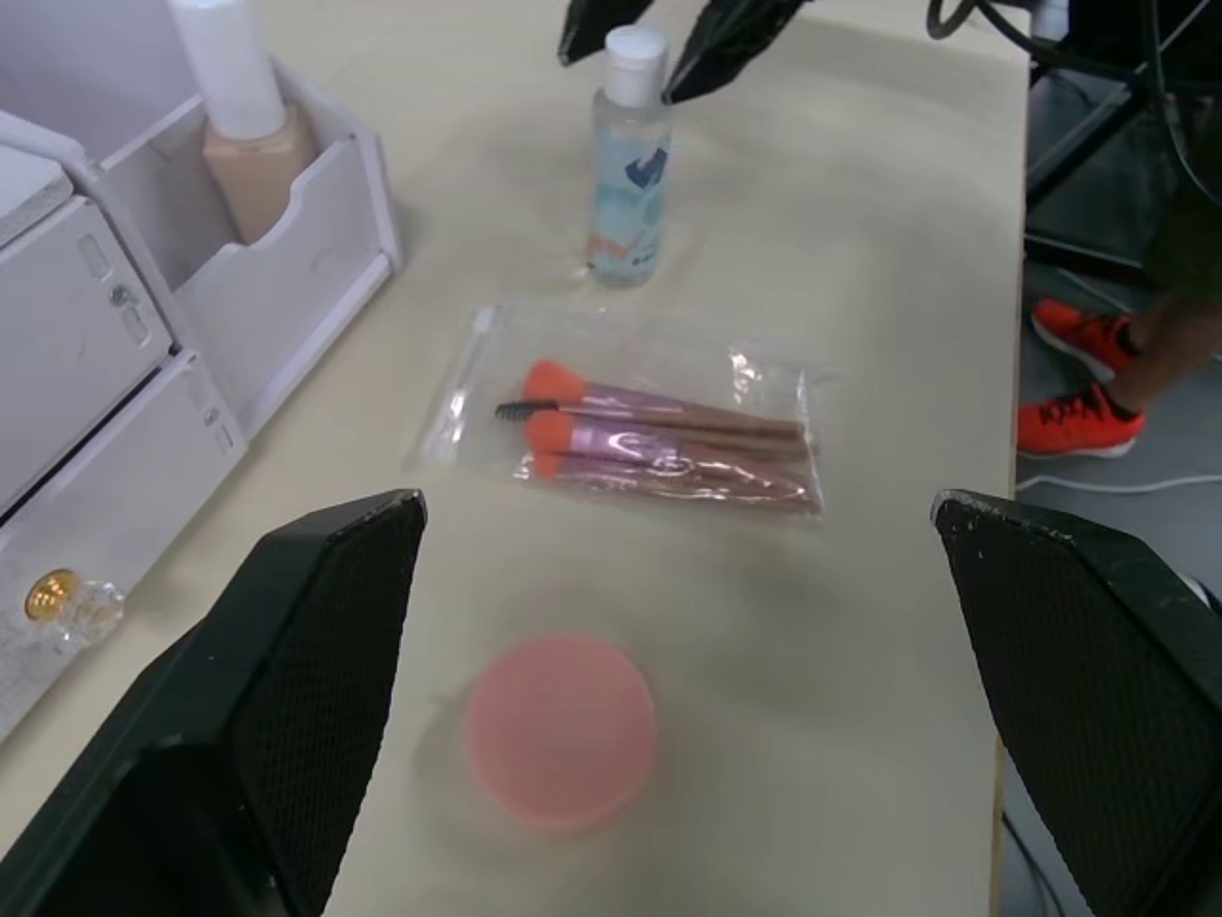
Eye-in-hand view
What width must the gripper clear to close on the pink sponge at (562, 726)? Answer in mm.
51 mm
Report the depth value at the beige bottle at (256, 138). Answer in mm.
264 mm
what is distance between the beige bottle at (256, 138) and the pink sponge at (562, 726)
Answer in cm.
22.4 cm
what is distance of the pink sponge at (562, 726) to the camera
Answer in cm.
20.8 cm
